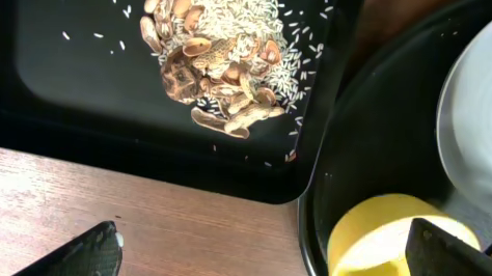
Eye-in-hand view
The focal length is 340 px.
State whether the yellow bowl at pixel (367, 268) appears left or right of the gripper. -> Right.
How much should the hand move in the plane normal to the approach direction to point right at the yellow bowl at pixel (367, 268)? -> Right by 0.089 m, down by 0.172 m.
